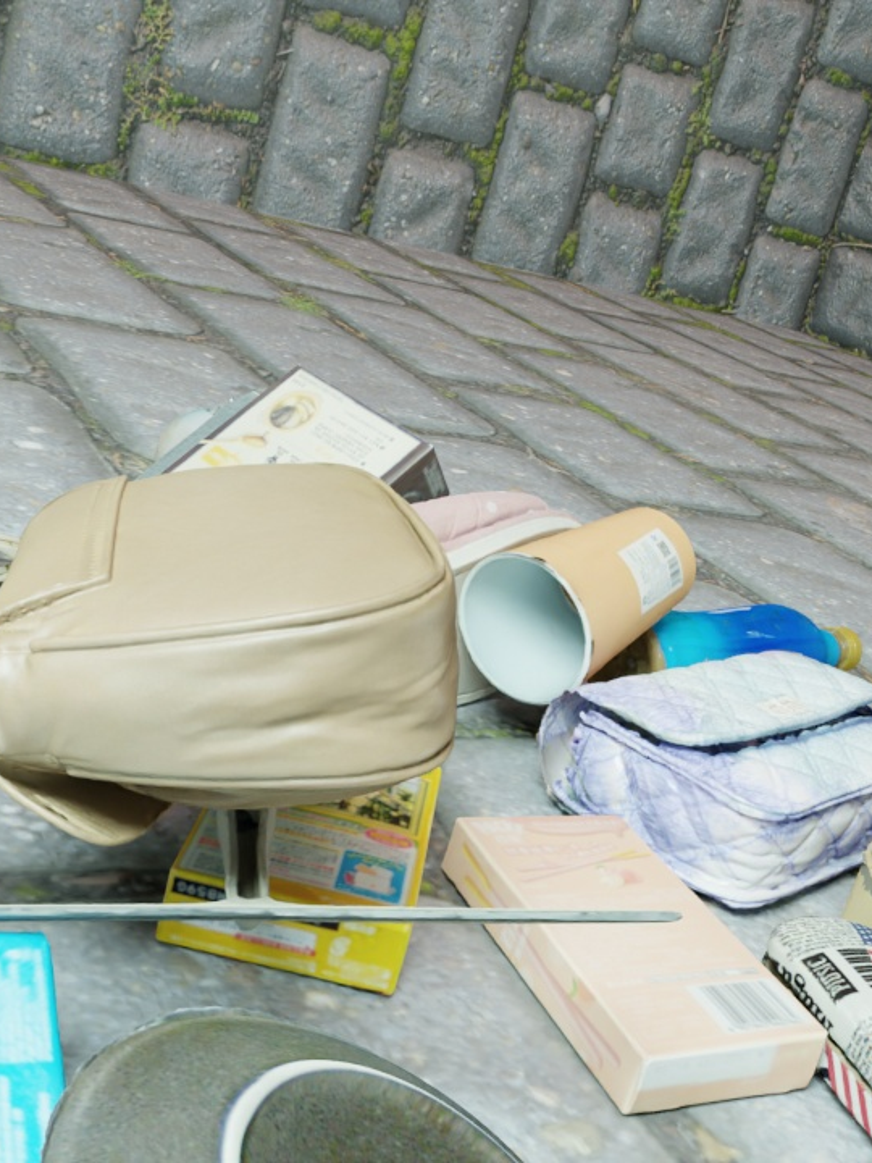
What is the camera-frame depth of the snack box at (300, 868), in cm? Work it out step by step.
Edge pixels: (183, 842), (419, 895)
Physical size across the view: about 9.5 cm
Size in pixels = sqrt((419 - 183)^2 + (895 - 842)^2) = 242 px
Focal length: about 1480 px
Depth = focal length * physical size / size in pixels = 1480 * 9.5 / 242 = 58.1 cm
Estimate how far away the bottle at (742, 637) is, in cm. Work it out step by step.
Edge pixels: (604, 666), (861, 656)
Physical size across the view: about 15.6 cm
Size in pixels = sqrt((861 - 604)^2 + (666 - 656)^2) = 257 px
Depth = focal length * physical size / size in pixels = 1480 * 15.6 / 257 = 89.8 cm
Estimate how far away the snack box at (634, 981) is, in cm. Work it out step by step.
Edge pixels: (476, 816), (751, 1098)
Physical size across the view: about 15.3 cm
Size in pixels = sqrt((751 - 476)^2 + (1098 - 816)^2) = 394 px
Depth = focal length * physical size / size in pixels = 1480 * 15.3 / 394 = 57.5 cm
